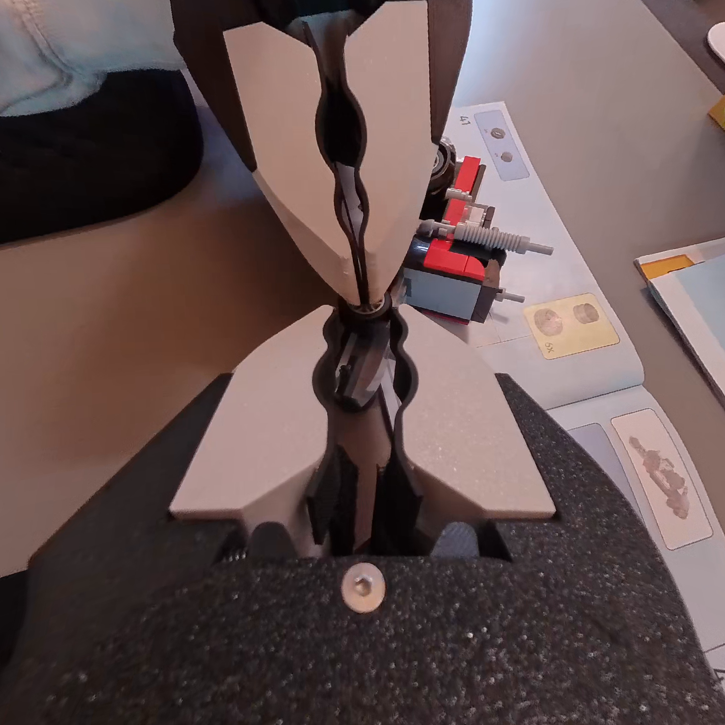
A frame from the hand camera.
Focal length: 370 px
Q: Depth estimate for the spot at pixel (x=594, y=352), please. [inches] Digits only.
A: 7.1
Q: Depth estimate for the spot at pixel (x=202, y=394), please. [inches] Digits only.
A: 3.5
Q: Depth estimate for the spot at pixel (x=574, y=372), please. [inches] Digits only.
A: 7.0
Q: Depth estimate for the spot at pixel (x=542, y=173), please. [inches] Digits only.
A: 8.5
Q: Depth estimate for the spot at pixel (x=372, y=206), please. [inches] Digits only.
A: 4.5
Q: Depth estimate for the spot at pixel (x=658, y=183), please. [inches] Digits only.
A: 8.5
